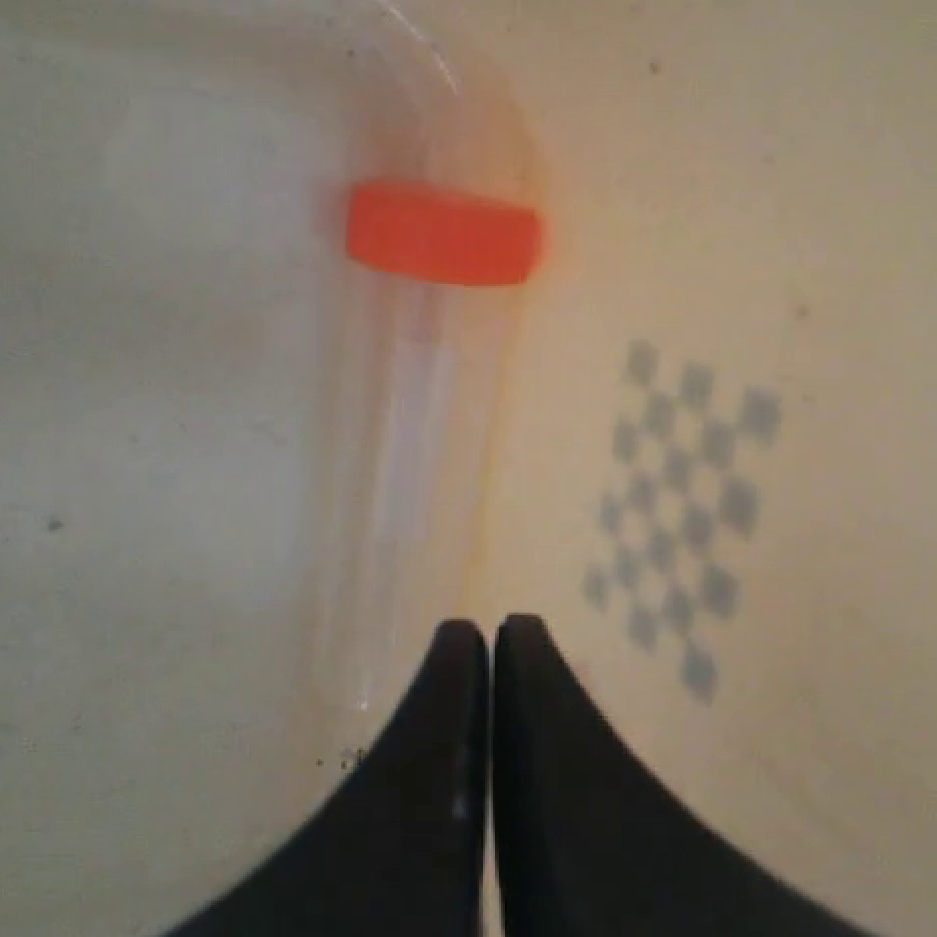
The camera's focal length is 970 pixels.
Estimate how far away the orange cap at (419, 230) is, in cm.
17.9
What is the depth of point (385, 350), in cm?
18.9
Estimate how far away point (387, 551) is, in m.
0.200
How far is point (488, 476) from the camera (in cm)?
20.0
